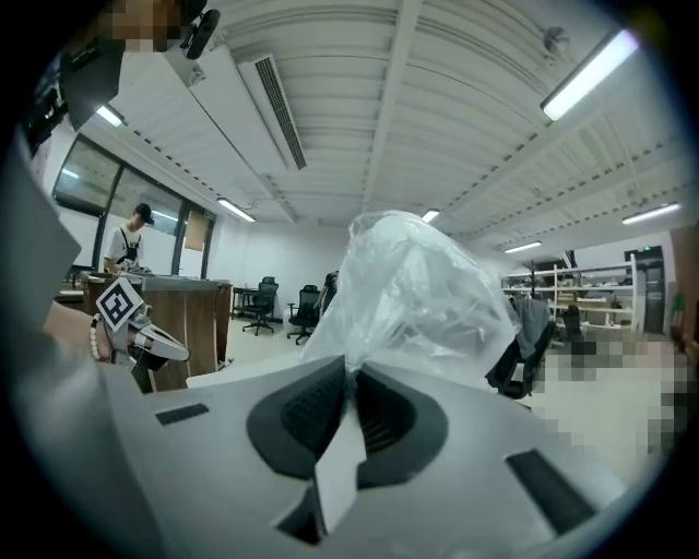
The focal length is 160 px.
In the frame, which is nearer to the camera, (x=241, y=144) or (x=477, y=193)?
(x=241, y=144)

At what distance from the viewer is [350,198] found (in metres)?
3.114

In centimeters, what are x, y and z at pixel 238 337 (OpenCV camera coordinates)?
(-209.7, 112.0, 267.3)

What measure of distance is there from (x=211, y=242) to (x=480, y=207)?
6.380 m

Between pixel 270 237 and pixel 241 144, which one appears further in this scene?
pixel 270 237

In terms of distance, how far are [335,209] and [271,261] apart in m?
2.245

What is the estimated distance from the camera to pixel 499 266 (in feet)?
12.843

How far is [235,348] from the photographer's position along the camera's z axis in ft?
7.270

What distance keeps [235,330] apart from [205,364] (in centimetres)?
224.5

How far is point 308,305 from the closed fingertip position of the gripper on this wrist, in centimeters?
343.6

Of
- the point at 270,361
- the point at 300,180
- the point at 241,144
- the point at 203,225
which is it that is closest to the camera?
the point at 270,361

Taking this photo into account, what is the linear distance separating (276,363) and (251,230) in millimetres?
4781

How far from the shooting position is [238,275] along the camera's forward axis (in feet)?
13.568

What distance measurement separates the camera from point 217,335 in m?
1.395

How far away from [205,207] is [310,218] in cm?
286.0

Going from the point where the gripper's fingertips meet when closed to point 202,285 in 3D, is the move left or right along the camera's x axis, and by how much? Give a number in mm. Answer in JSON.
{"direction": "left", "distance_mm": 1233}

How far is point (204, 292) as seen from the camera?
3.753 feet

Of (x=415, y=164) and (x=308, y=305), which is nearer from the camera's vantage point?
(x=415, y=164)

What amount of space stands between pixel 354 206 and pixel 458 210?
2.098m

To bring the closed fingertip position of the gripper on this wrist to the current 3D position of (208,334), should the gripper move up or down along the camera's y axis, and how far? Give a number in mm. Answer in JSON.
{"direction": "down", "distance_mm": 451}

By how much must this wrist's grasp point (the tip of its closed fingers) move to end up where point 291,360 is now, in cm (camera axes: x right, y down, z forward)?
(-30.6, 38.5, 69.1)

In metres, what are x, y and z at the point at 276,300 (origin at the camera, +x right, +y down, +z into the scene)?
(-1.949, 0.595, 4.174)

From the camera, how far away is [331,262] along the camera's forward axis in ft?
13.944

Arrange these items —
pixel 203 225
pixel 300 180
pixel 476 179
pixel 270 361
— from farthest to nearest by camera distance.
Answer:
1. pixel 203 225
2. pixel 300 180
3. pixel 476 179
4. pixel 270 361

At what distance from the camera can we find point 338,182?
2.627 meters

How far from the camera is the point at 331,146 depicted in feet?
5.911

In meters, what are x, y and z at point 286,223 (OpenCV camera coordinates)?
(-1.796, -1.572, 4.392)
